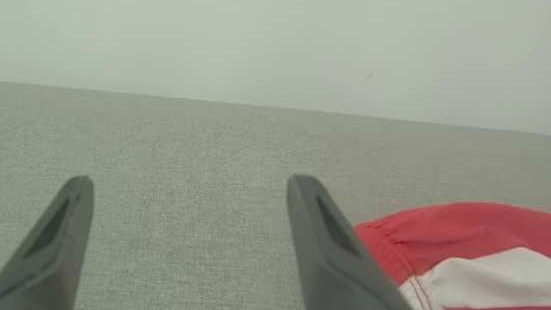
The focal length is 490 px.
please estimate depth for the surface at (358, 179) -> Estimated at 38.5 centimeters.
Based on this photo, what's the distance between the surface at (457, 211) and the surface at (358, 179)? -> About 12.9 centimeters apart.
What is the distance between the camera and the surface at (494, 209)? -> Somewhere near 26.8 centimeters.
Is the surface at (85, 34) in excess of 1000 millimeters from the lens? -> no
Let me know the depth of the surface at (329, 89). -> About 71.4 centimeters.
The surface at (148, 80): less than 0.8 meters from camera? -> yes
